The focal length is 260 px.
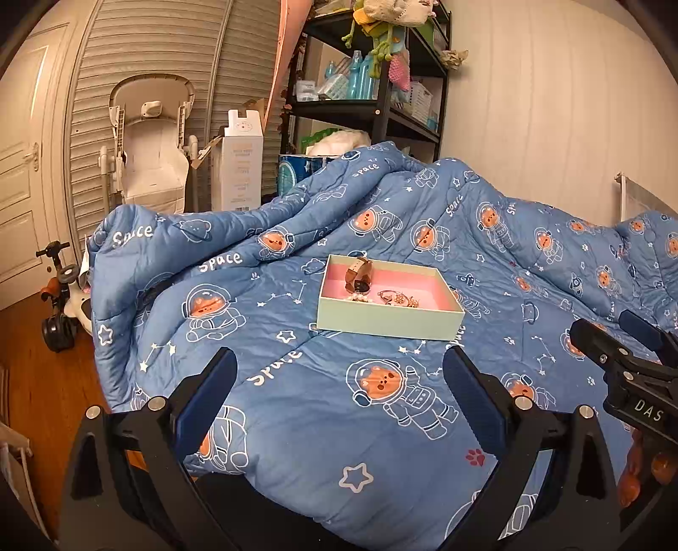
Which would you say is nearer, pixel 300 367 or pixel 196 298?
pixel 300 367

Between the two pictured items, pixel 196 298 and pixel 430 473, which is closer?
pixel 430 473

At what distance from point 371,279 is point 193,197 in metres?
1.173

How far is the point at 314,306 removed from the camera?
15.13 inches

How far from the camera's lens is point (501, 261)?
22.71 inches

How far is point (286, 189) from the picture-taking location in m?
0.755

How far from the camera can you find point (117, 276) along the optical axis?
25.9cm

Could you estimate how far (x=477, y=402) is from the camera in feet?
0.245

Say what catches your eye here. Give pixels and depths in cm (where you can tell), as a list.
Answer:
- blue quilt [339, 424]: 20.5 cm
- watch [358, 276]
- ring-like bangle [387, 296]
- shallow box [390, 316]: 32.6 cm

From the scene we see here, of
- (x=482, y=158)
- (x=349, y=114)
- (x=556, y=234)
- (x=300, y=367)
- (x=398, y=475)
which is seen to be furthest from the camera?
(x=482, y=158)

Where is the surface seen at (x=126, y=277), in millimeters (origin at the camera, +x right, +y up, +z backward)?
(-283, -6, -264)

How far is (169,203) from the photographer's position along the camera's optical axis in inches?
39.95

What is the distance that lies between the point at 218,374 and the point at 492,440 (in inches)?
3.98

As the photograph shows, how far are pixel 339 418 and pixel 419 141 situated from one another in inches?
63.47

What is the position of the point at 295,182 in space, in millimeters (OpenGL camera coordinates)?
(-125, 265, -720)

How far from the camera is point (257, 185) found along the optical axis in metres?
0.682

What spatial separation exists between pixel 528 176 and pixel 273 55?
1.850 m

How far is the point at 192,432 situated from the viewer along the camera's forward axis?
63mm
